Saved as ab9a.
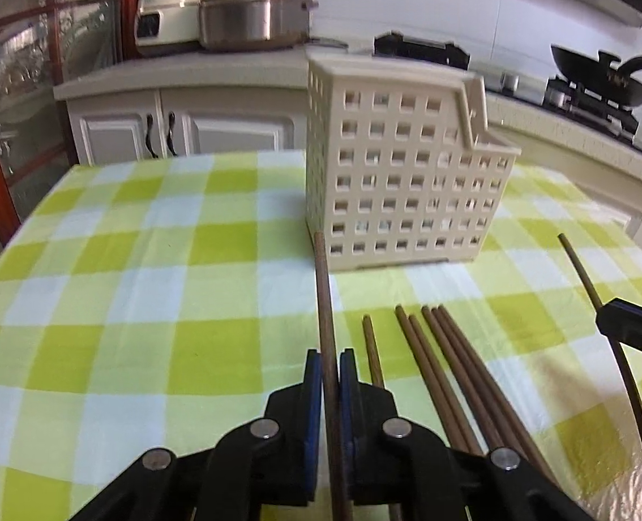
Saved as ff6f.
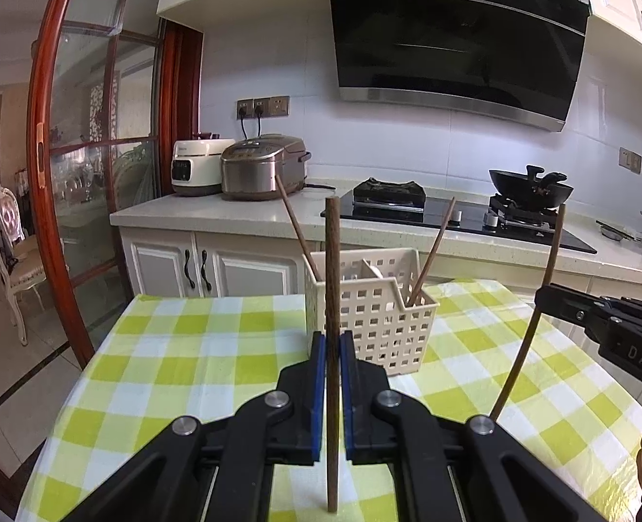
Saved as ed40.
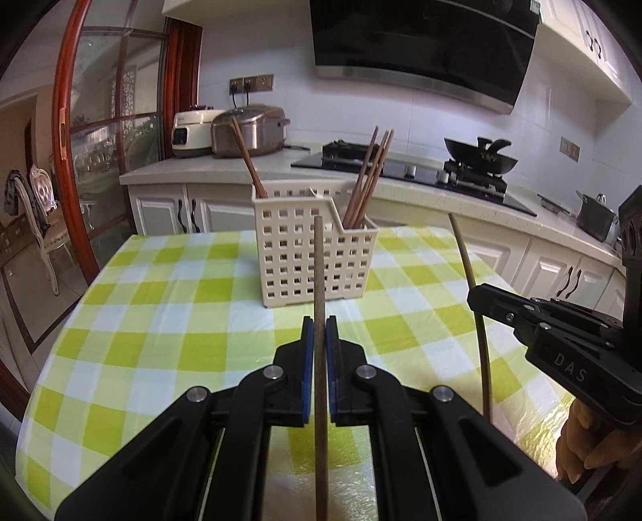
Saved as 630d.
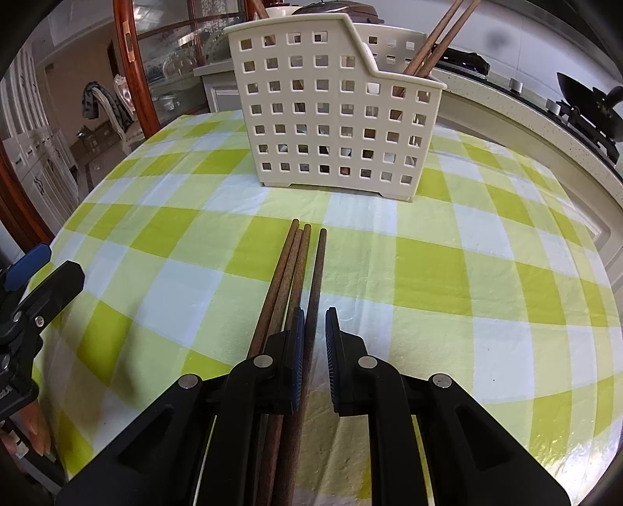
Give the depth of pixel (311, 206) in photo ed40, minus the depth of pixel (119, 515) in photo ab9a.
8.3 inches
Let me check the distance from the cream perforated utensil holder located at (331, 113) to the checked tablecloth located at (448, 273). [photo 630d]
~5.4 inches
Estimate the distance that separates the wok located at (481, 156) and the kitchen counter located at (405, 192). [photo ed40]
~14.2 inches
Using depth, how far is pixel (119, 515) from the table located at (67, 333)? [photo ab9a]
~8.4 inches
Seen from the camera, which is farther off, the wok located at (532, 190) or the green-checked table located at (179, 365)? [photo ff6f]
The wok
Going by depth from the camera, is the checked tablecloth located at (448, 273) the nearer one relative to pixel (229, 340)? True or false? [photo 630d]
False
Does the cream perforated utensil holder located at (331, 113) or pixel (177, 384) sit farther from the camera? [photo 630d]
The cream perforated utensil holder located at (331, 113)
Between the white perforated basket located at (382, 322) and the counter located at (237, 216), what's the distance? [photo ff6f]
~22.7 inches
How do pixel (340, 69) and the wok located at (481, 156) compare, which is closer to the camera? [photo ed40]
The wok located at (481, 156)
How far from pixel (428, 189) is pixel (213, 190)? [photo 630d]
~8.3 inches
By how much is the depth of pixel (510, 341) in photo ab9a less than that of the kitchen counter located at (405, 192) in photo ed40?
13.7 inches
